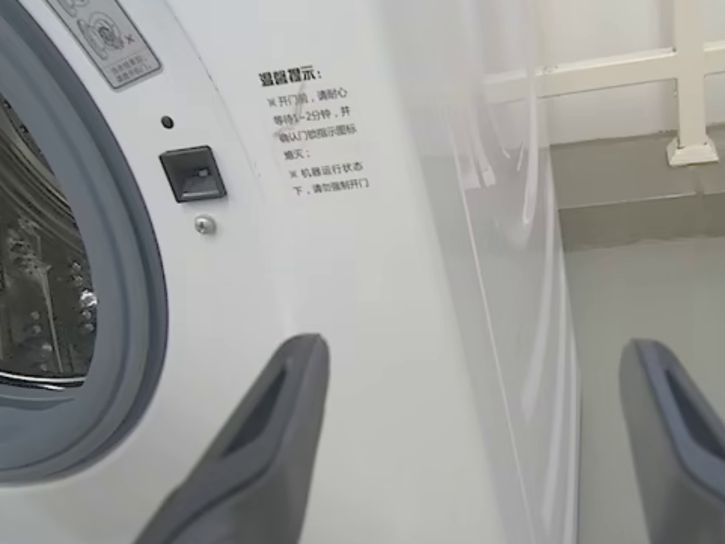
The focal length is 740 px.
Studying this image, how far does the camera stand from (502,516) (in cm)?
32.7

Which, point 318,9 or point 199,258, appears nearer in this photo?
point 318,9

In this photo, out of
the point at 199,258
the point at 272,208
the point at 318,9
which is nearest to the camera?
the point at 318,9

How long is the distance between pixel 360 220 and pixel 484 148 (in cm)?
10.4

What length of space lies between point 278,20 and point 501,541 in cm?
24.0

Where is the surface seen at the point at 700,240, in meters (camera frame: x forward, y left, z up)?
(0.971, -0.461, 0.041)

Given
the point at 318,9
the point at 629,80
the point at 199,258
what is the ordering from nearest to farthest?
the point at 318,9, the point at 199,258, the point at 629,80

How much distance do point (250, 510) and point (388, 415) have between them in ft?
0.756

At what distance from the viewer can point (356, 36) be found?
22.5cm

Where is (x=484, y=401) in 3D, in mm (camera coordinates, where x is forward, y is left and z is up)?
(306, -50, -54)

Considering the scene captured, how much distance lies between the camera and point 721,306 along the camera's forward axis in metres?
0.840

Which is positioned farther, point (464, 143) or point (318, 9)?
point (464, 143)

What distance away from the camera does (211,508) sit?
2.99 inches

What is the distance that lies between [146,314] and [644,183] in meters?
0.810

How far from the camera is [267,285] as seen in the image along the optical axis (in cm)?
30.6

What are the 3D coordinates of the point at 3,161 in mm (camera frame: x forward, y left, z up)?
(683, 314, 97)

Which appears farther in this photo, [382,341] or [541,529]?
[541,529]

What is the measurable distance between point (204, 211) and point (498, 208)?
5.53 inches

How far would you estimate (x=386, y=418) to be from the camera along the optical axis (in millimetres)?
306

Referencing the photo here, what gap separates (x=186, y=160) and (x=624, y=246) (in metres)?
0.841

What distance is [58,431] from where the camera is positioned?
39.7 centimetres

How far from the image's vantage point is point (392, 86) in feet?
0.759

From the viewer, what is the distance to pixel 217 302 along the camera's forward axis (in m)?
0.320
